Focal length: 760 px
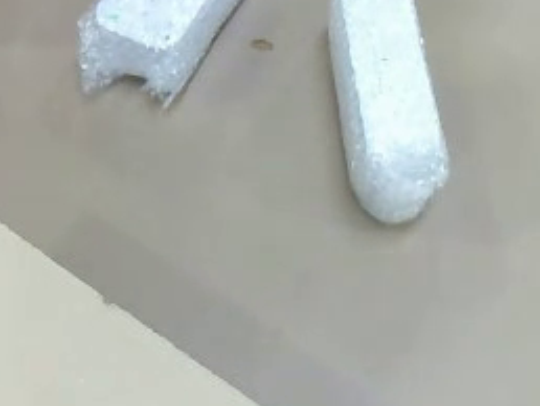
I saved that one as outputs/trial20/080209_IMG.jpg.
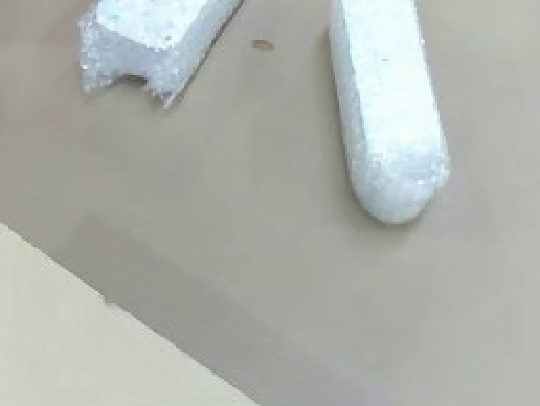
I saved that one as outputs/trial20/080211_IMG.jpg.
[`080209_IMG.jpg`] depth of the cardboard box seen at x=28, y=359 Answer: 0.375m
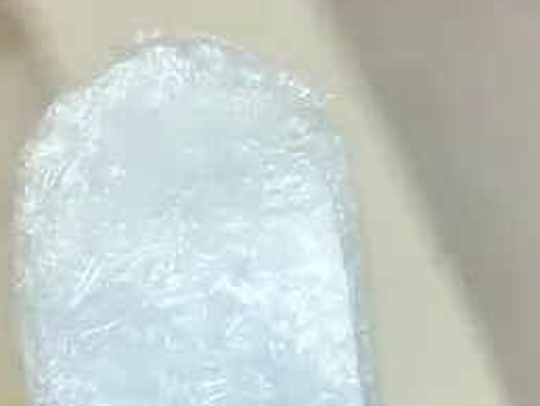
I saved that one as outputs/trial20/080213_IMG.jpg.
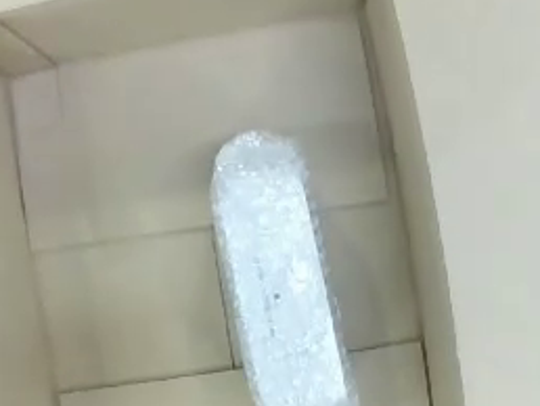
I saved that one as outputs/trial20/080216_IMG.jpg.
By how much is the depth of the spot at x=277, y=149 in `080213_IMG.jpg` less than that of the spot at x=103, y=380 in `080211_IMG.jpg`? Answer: 0.263m
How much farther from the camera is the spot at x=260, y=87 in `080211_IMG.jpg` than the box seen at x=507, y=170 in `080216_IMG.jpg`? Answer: 0.188m
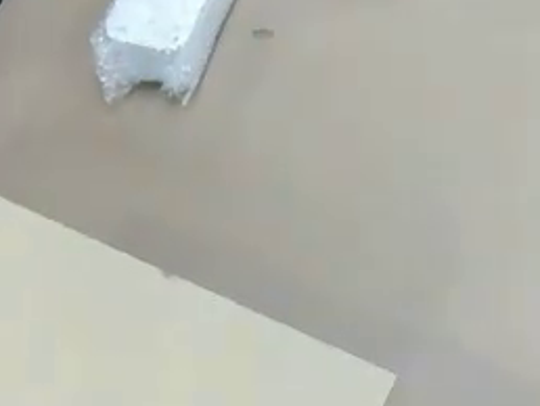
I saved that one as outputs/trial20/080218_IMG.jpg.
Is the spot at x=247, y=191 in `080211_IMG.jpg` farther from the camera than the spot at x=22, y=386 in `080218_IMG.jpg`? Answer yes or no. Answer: yes
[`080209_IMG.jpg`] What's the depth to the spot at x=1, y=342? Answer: 0.377m
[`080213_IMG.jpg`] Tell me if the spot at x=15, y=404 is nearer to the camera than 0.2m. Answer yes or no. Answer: no
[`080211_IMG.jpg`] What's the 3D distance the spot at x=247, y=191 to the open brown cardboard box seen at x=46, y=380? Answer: 0.210m
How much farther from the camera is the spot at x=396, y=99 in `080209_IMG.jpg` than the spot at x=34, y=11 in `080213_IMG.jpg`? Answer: 0.134m
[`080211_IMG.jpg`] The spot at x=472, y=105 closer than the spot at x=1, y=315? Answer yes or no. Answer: no
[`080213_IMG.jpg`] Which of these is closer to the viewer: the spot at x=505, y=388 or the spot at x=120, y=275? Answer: the spot at x=120, y=275
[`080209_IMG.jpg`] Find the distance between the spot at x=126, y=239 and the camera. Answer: 0.513m
